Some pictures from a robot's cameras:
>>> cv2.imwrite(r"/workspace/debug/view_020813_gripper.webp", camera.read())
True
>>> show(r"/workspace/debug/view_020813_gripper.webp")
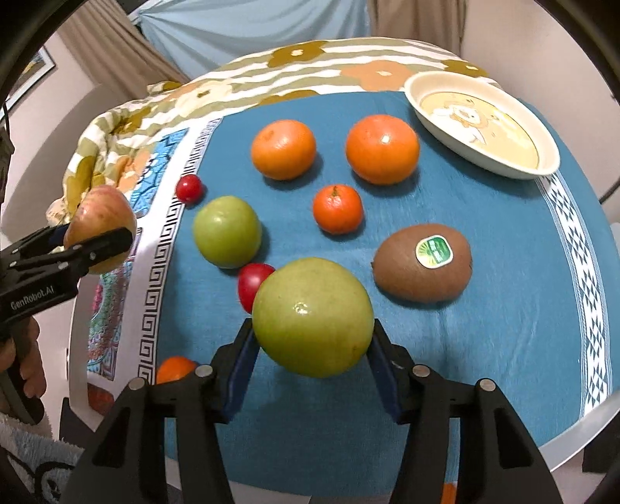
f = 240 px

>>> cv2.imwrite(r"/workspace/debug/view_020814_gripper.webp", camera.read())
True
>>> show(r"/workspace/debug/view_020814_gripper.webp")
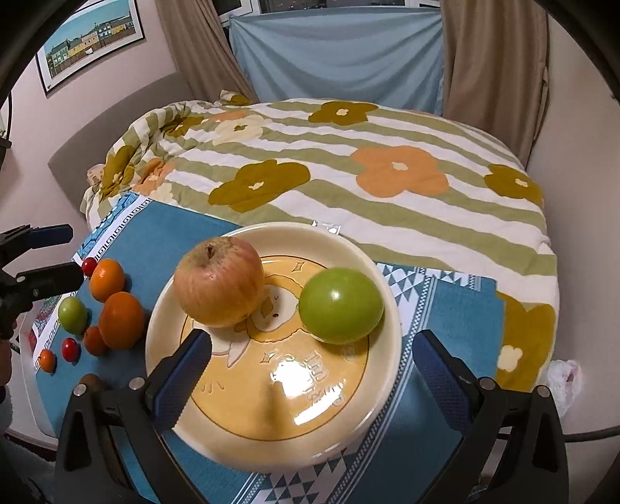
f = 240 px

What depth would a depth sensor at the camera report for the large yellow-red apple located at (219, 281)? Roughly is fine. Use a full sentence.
From the lens, the large yellow-red apple located at (219, 281) is about 146 millimetres away.
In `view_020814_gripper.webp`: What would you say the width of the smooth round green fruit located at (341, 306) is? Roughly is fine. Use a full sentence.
The real-world width of the smooth round green fruit located at (341, 306) is close to 53 millimetres.
